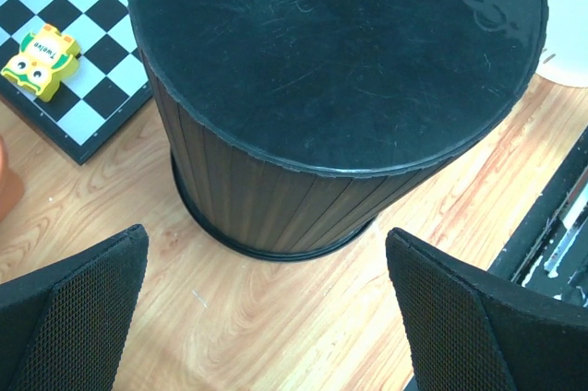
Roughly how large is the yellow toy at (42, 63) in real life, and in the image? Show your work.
Physical size ≈ 6.8 cm
Edges: (25, 89), (64, 34)
Size in pixels = √((64 - 25)² + (89 - 34)²) = 67 px
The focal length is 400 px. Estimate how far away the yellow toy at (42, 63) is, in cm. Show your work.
Depth = focal length · physical size / size in pixels = 400 · 6.8 / 67 = 40.6 cm
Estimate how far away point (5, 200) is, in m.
0.37
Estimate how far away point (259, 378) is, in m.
0.39
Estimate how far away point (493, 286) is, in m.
0.09
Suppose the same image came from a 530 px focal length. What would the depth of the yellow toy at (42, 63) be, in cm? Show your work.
Depth = focal length · physical size / size in pixels = 530 · 6.8 / 67 = 53.8 cm
